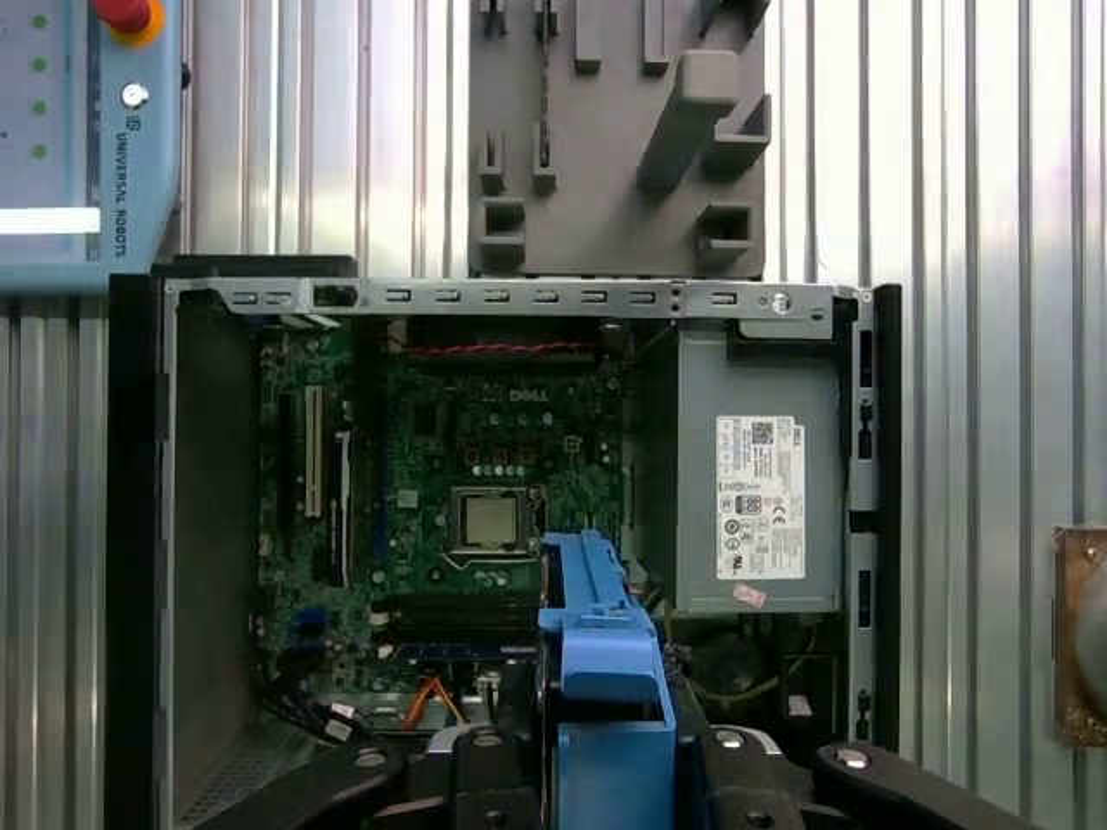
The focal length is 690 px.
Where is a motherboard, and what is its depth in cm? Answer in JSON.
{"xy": [421, 467], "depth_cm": 46.1}
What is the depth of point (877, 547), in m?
0.32
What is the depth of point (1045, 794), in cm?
48.5
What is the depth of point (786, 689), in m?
0.33
